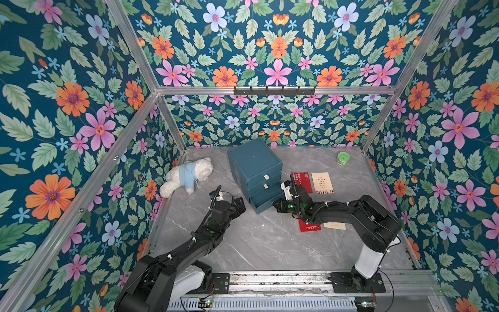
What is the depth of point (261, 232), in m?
0.890
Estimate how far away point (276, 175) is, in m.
0.909
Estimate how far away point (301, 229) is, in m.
0.892
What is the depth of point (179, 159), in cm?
122.8
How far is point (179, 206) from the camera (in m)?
0.973
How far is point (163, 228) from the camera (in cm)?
90.2
